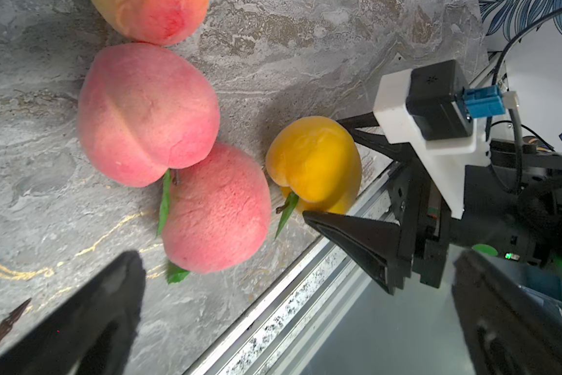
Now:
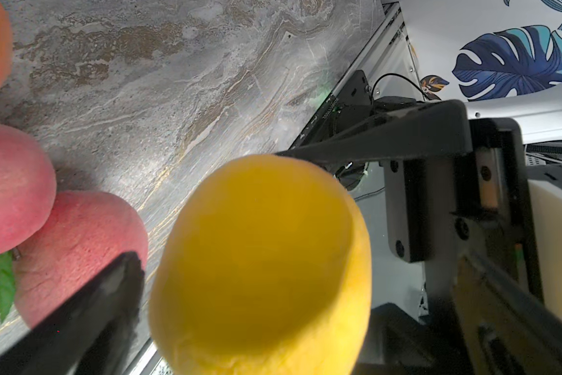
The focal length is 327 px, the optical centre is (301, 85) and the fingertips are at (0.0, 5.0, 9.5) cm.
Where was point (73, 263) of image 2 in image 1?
[221, 200]
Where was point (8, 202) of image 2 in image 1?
[197, 122]
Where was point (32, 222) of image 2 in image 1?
[204, 148]
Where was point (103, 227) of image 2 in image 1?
[246, 177]
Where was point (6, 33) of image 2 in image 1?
out of view
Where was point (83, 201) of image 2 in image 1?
[230, 150]
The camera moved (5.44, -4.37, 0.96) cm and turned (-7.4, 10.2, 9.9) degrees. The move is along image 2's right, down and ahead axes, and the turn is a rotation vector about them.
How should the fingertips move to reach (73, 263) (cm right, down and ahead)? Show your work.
Match in image 1: (221, 200)
Lens distortion: small
Corrected for the turn = (221, 200) rotated by (7.4, -10.2, -9.9) degrees = (179, 177)
Parallax in x = 179 - 73 = 106 px
Pixels from centre = 179 - 301 = -122 px
Depth = (focal length * move right - pixels from centre * move ahead) / parallax = (327 * 5.44 - (-122) * 0.96) / 106 = (1778.88 - (-117.12)) / 106 = 1896 / 106 = 17.9 cm
Right of the camera ~ -12.5 cm
Down from the camera ~ 9.1 cm
From the fingertips = (right, down, depth) - fingertips = (-12.5, 9.1, 17.9) - (0.0, 5.0, 9.5) = (-12.5, 4.1, 8.4) cm
Between the fingers? no
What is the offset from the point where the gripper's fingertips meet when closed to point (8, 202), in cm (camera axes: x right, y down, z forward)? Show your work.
Match in image 1: (197, 122)
Lens distortion: small
Corrected for the turn = (197, 122) rotated by (7.4, -10.2, -9.9) degrees = (135, 105)
Parallax in x = 135 - 8 = 127 px
Pixels from centre = 135 - 301 = -166 px
Depth = (focal length * move right - pixels from centre * move ahead) / parallax = (327 * 5.44 - (-166) * 0.96) / 127 = (1778.88 - (-159.36)) / 127 = 1938.24 / 127 = 15.3 cm
Right of the camera ~ -13.7 cm
Down from the camera ~ 5.2 cm
From the fingertips = (right, down, depth) - fingertips = (-13.7, 5.2, 15.3) - (0.0, 5.0, 9.5) = (-13.7, 0.2, 5.8) cm
Between the fingers? no
